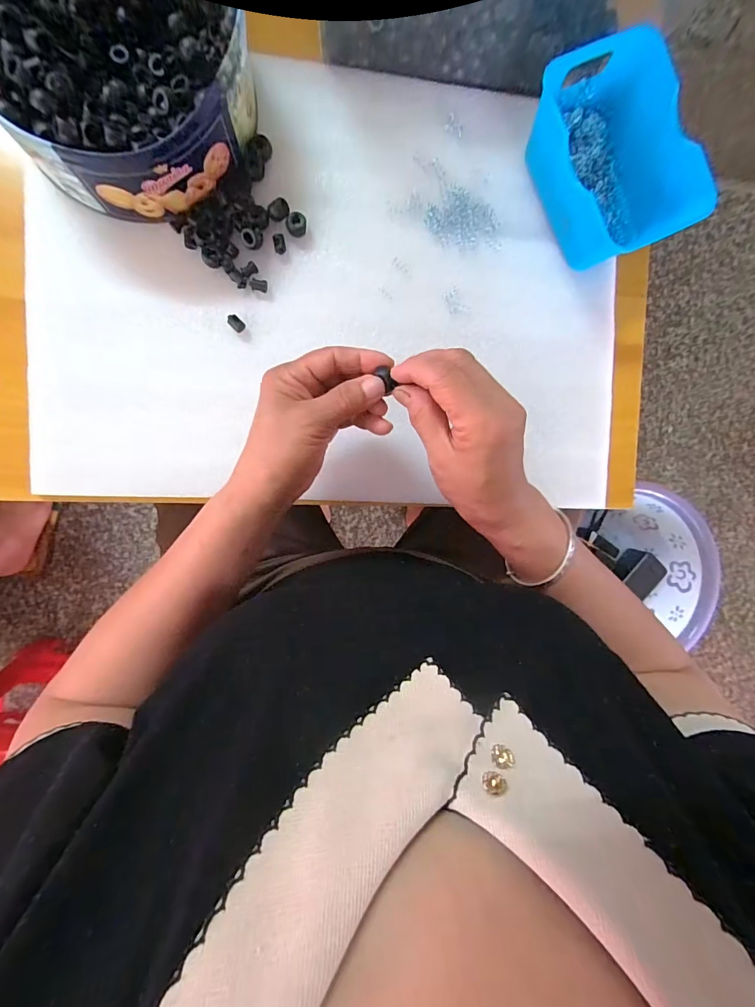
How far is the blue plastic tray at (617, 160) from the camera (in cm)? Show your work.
Edge pixels: (575, 49), (648, 246)
Actual span: about 17.6 cm
Span in the image = sqrt((648 - 575)^2 + (246 - 49)^2) = 210 px
Focal length: about 410 px
Depth = focal length * actual span / span in the image = 410 * 17.6 / 210 = 34.4 cm
